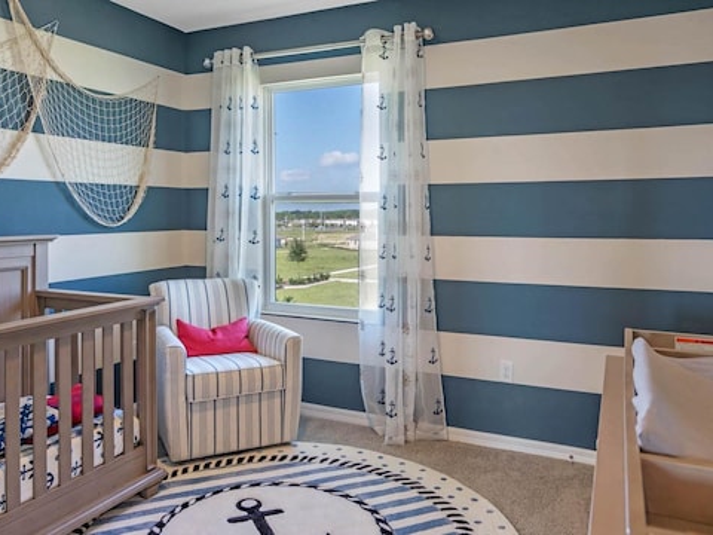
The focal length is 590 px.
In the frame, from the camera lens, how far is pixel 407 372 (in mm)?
3213

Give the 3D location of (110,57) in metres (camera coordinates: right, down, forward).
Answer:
(-1.40, -1.19, 3.28)

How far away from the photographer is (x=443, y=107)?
10.4 feet

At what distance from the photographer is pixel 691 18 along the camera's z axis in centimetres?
267

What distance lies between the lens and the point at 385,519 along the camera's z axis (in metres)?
2.34

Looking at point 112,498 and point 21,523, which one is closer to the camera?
point 21,523

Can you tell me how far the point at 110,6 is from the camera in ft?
10.7

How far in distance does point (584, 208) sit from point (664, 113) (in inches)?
21.3

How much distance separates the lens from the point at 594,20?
2840 millimetres

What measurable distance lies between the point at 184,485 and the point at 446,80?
2.40 metres

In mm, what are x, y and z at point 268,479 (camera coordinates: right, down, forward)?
(-404, 965, 2659)

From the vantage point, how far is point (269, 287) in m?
3.78

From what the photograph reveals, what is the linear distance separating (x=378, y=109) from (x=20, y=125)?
1.81 metres

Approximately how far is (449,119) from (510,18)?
0.57 metres

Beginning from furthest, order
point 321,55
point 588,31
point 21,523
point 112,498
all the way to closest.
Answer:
point 321,55 → point 588,31 → point 112,498 → point 21,523

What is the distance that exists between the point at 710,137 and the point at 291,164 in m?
2.24

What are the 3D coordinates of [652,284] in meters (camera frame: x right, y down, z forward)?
(1.39, 0.08, 2.81)

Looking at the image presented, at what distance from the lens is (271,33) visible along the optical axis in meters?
3.58

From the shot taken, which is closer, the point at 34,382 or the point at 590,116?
the point at 34,382

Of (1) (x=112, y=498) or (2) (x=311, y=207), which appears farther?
(2) (x=311, y=207)

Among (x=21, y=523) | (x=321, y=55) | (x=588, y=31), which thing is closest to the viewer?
(x=21, y=523)

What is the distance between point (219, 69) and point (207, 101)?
0.80 feet

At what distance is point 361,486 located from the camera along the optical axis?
8.62 ft
